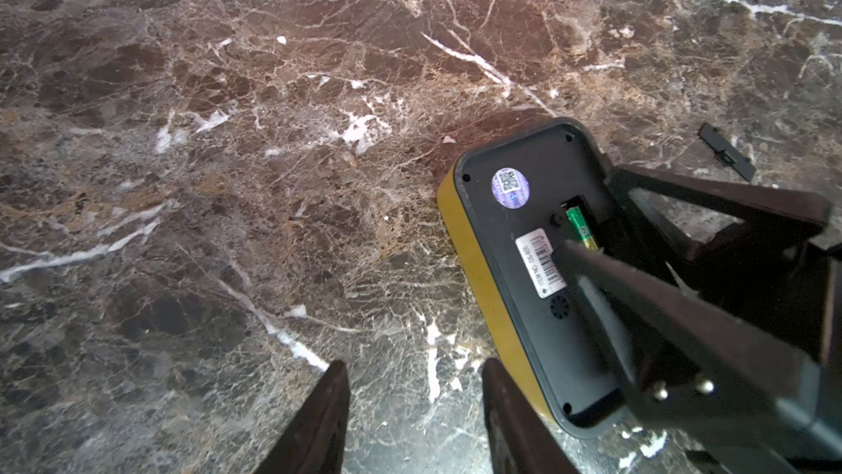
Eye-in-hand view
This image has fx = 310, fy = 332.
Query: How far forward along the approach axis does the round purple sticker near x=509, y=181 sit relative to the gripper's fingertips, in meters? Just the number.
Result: 0.105
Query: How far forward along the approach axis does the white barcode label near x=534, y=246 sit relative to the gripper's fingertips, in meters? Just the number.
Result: 0.082
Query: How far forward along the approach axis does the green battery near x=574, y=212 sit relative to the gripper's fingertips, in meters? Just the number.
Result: 0.098
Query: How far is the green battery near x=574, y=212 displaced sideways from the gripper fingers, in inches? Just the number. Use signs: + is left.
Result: -3.7
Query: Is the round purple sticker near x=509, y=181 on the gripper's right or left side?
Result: right
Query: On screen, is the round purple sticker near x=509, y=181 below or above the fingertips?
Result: above
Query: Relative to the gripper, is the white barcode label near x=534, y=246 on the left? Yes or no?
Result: no
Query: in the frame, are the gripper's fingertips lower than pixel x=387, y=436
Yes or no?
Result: no
